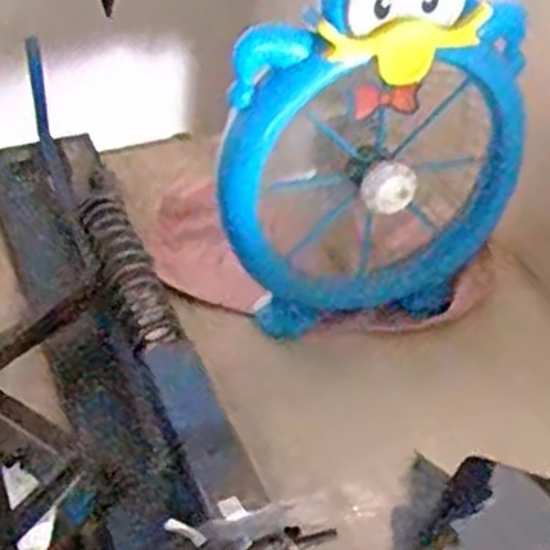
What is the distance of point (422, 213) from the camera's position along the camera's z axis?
0.827 metres

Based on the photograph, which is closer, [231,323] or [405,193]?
[405,193]

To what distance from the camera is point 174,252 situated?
0.850 metres

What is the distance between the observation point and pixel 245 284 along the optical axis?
859 mm

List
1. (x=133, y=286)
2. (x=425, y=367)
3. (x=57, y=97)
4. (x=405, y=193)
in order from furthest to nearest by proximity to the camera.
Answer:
(x=57, y=97) → (x=425, y=367) → (x=405, y=193) → (x=133, y=286)

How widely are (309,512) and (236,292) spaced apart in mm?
444

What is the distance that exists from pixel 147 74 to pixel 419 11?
0.811m

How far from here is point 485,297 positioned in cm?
78.6

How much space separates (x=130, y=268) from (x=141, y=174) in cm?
35.5

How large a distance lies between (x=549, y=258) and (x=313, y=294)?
18.6cm

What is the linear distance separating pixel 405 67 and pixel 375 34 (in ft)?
0.109

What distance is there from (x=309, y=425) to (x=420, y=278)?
151mm

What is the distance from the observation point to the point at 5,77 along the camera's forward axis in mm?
1296

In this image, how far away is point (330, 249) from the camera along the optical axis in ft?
2.465

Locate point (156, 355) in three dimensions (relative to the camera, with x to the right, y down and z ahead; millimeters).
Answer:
(-67, 45, 520)

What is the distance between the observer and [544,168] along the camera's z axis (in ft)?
2.499

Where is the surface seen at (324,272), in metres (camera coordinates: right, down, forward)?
(0.039, -0.002, 0.761)

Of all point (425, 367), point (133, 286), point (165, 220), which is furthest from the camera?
point (165, 220)

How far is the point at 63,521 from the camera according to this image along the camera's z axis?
535 millimetres

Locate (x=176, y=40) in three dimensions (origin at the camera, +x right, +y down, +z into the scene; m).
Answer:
(-0.145, -0.342, 1.358)

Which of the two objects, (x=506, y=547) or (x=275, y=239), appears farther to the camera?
(x=275, y=239)

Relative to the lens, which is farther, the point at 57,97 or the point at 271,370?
the point at 57,97

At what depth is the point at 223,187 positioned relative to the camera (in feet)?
2.212
